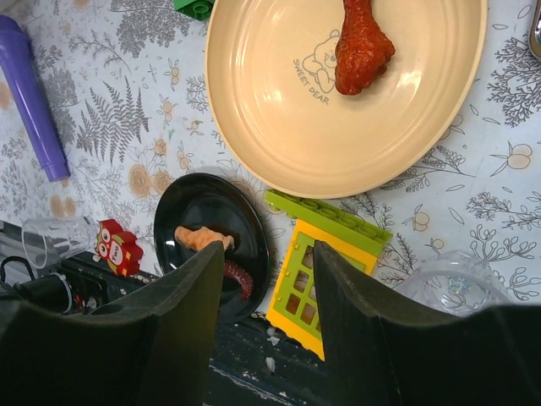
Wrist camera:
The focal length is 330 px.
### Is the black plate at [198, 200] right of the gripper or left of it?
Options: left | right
left

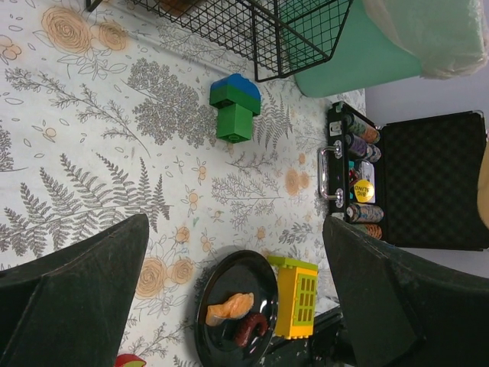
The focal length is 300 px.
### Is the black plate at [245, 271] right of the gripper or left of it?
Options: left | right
right

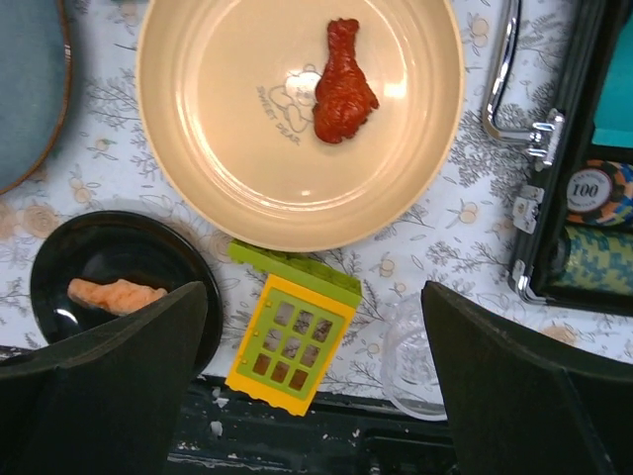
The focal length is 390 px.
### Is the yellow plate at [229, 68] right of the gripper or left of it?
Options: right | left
left

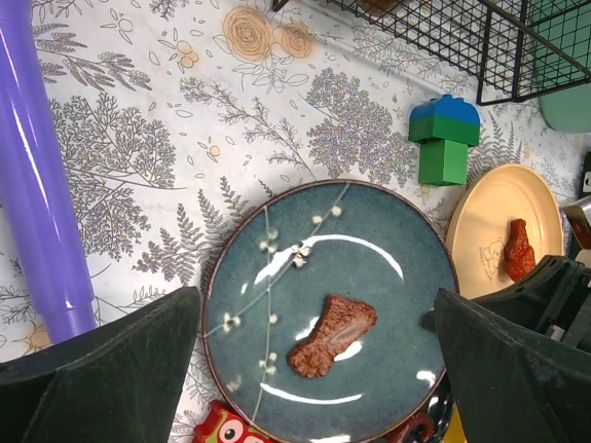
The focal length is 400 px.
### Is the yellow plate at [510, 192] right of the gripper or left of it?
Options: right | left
right

